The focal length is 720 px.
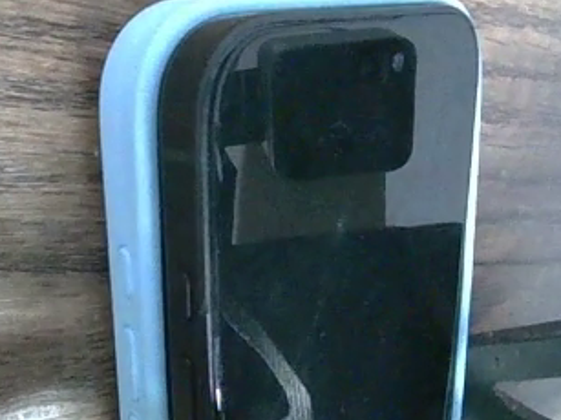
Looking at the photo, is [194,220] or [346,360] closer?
[194,220]

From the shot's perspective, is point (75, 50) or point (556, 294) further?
point (556, 294)

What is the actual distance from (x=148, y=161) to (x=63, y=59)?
0.059ft

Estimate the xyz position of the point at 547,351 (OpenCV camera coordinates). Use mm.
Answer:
(57, 31, 162)

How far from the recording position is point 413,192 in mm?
127

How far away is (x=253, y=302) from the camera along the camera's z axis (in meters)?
0.104

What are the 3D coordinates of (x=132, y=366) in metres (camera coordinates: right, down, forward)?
(-0.022, 0.023, 0.102)

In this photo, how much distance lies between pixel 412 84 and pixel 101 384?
69 millimetres

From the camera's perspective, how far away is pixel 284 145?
103 mm

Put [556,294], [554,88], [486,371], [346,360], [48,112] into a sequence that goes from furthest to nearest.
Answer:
[556,294] → [554,88] → [486,371] → [346,360] → [48,112]

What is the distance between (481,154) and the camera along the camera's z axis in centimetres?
16.7

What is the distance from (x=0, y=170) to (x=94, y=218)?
1.6 cm

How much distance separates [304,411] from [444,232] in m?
0.043

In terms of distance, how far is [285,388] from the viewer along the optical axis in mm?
111

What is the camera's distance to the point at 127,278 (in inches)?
3.90

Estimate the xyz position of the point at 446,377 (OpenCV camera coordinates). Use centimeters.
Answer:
(3.2, 3.3, 14.5)

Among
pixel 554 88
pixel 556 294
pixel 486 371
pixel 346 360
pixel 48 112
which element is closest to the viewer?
pixel 48 112

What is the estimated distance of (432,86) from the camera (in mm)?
126

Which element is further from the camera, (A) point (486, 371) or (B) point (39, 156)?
(A) point (486, 371)

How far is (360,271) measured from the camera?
0.394ft

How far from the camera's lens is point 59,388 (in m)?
0.102

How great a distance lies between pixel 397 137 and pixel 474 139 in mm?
23

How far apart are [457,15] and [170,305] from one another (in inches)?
2.75
